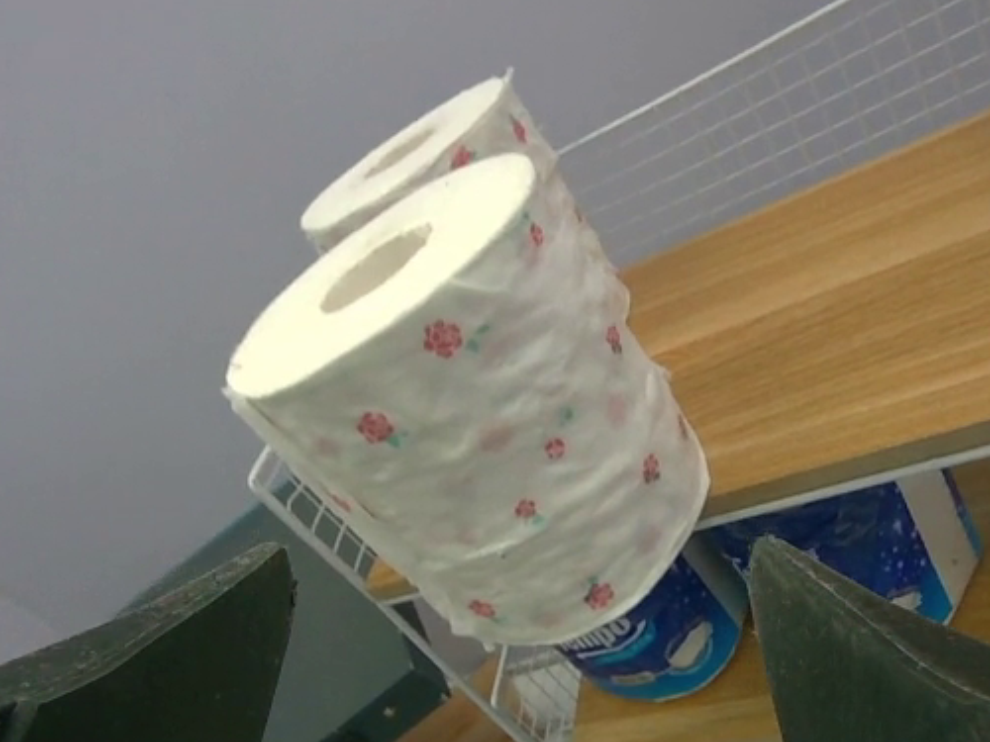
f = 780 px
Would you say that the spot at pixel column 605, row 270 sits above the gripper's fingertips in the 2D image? Yes.
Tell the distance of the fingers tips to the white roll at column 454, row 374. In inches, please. 2.3 in.
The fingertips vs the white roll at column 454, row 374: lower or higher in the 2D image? Lower.
